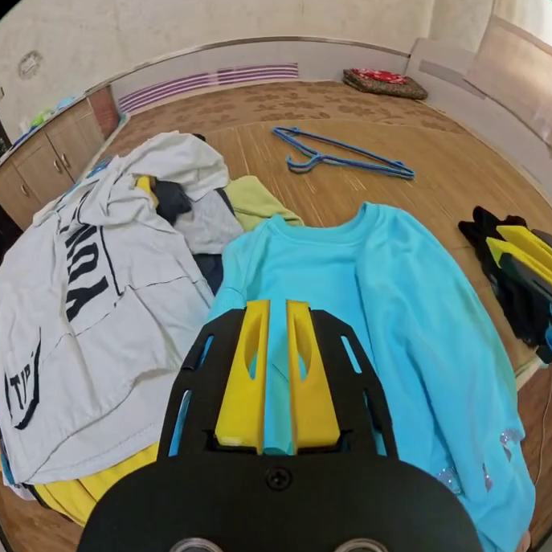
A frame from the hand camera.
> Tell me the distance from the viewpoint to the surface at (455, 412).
Approximately 213 mm.
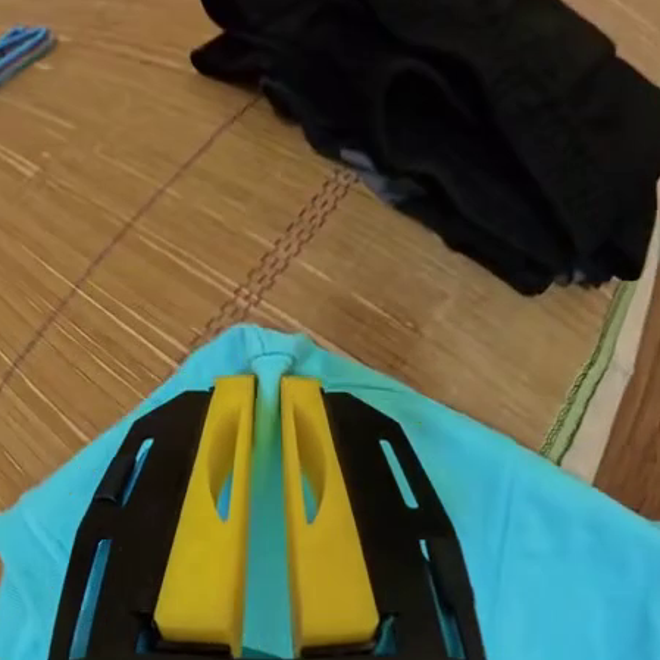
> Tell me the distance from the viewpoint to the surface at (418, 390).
Approximately 239 mm.
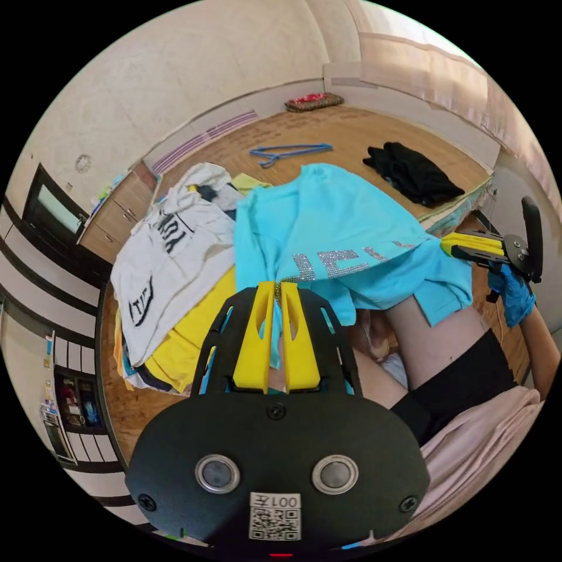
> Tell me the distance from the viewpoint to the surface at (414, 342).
Approximately 270 mm.
